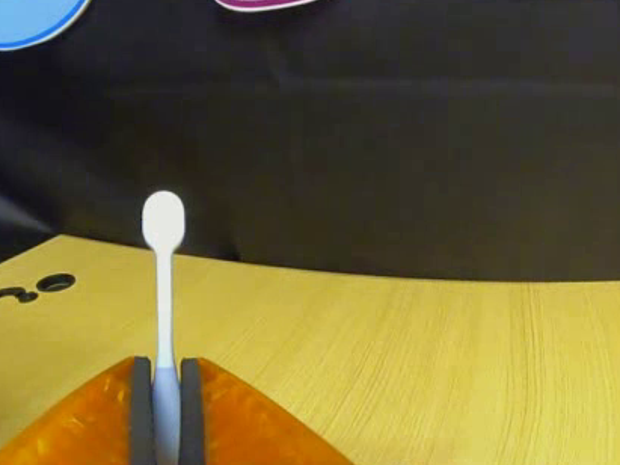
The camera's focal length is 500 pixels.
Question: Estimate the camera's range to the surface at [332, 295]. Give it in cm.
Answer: around 50.3 cm

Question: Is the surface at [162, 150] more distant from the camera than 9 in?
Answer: yes

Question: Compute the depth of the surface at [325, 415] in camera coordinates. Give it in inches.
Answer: around 13.4 in

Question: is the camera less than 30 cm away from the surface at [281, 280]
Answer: no

